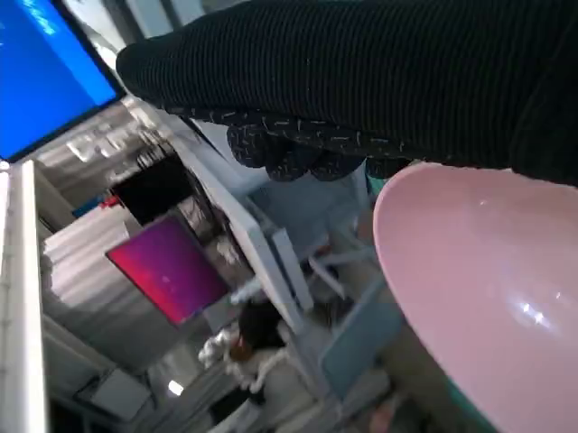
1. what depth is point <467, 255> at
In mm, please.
235 millimetres
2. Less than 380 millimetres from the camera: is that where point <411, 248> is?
yes
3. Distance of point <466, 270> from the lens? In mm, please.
239 millimetres
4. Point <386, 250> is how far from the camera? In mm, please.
238 millimetres
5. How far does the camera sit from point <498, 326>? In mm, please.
237 millimetres
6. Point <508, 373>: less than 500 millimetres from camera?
yes
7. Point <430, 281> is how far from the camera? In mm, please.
245 millimetres
